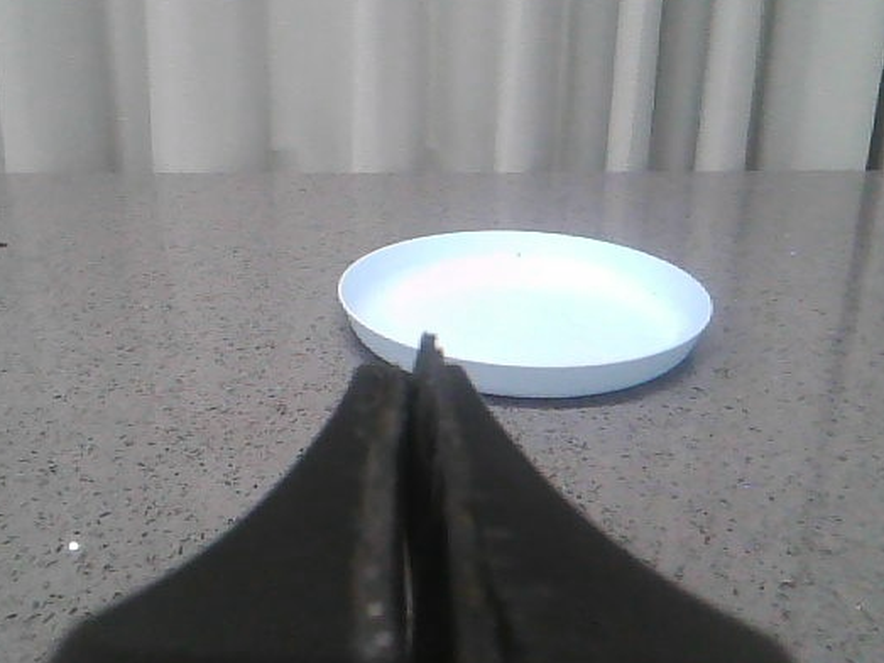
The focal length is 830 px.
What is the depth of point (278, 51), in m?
0.736
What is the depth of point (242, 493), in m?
0.285
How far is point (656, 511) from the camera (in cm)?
27.8
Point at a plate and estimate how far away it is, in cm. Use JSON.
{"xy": [541, 313], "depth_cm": 43.8}
